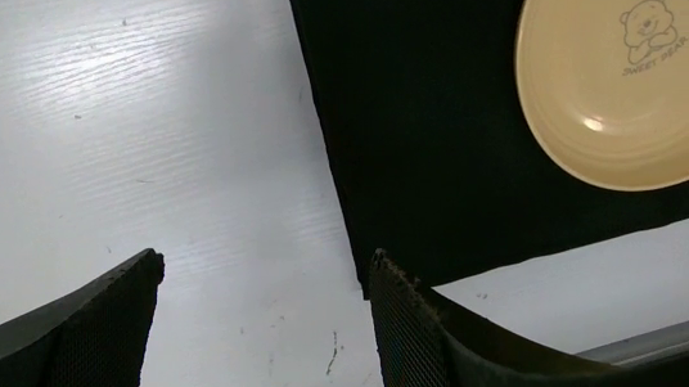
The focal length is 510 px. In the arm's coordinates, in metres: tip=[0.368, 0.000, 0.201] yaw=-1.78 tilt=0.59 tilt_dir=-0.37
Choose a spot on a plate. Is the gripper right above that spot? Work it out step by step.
Plate: at (606, 23)
Where the gripper would land: (244, 141)
Offset right in the picture ≈ 0.228 m
Offset up in the picture ≈ 0.075 m
Picture right, in the arm's axes = (cos(yaw), sin(yaw)) = (cos(-1.78), sin(-1.78)) = (-0.208, -0.978)
Picture up, in the arm's axes = (-sin(yaw), cos(yaw)) = (0.978, -0.208)
Move = offset right * picture right + offset up * picture up = 0.228 * (-0.208, -0.978) + 0.075 * (0.978, -0.208) = (0.026, -0.239) m
New position = tip + move = (0.368, 0.000) + (0.026, -0.239) = (0.394, -0.239) m
Length of the move = sqrt(0.026^2 + (-0.239)^2) = 0.240 m
Lined up (within 0.02 m)? 0.240 >= 0.02, so no
